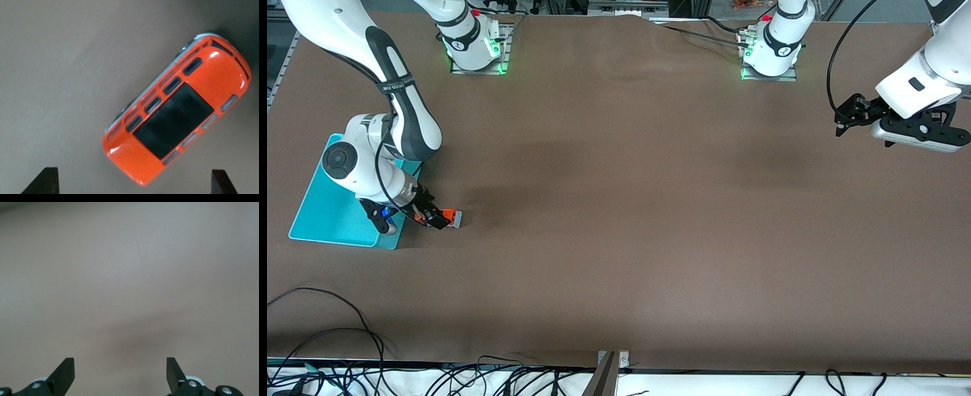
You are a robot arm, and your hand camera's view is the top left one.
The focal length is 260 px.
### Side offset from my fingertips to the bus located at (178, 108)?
Right: 2.6 cm

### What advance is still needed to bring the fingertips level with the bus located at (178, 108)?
1.2 cm

